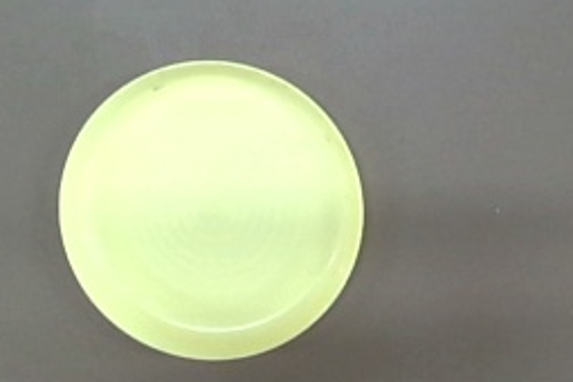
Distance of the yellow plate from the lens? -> 54.6cm
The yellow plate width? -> 18.8cm
